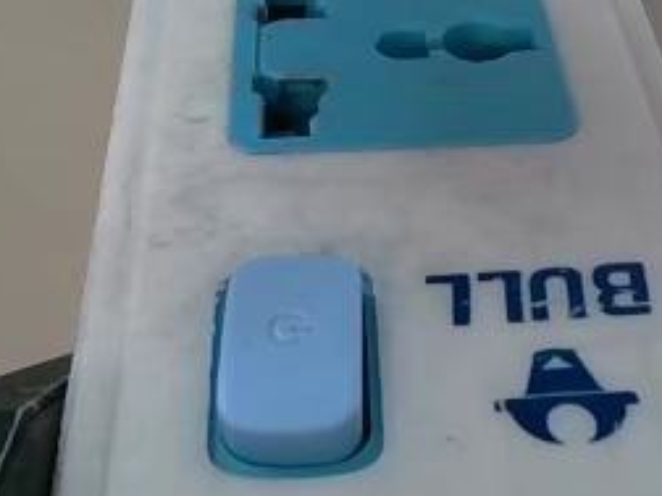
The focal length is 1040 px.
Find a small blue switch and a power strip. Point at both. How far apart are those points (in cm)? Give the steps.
Small blue switch: at (292, 326), depth ≈ 7.5 cm
Power strip: at (437, 457), depth ≈ 7.0 cm
Gap in the image plane ≈ 1.3 cm
Depth gap = 7.5 - 7.0 = 0.5 cm
Total distance = sqrt(gap in the image plane^2 + depth gap^2) = sqrt(1.3^2 + 0.5^2) = 1.4 cm
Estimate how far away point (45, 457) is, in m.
0.074
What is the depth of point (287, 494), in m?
0.069
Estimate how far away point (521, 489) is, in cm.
6.9
